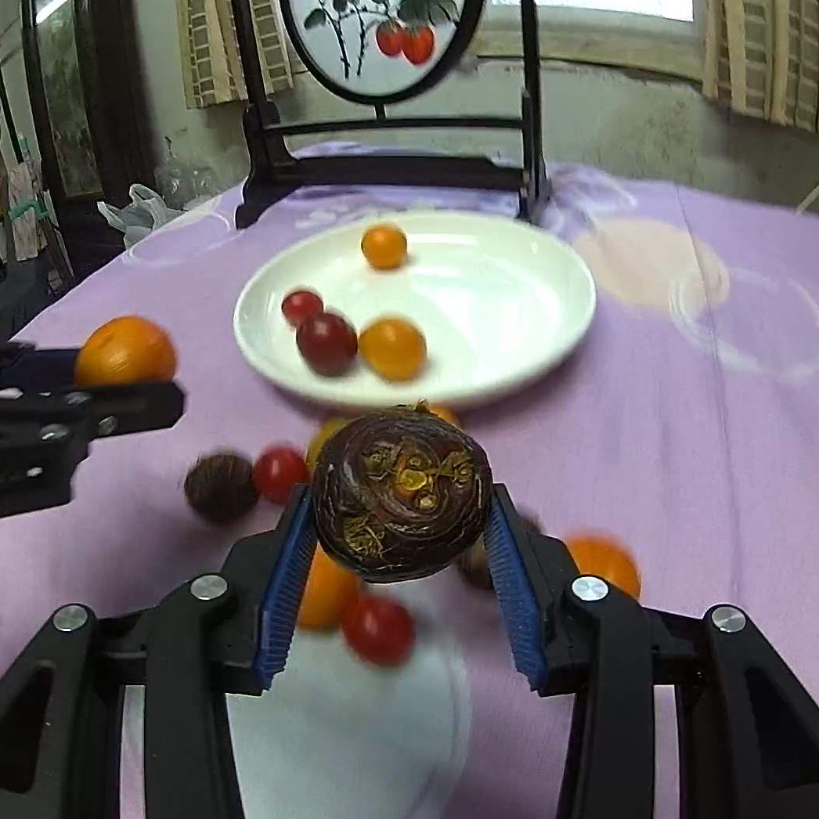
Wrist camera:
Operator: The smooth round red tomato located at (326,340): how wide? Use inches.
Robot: 1.4
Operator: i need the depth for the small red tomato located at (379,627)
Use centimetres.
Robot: 16.4
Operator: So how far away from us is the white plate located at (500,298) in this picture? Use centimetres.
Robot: 35.7
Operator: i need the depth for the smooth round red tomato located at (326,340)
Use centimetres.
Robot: 28.3
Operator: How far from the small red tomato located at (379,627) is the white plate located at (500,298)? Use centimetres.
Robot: 26.0
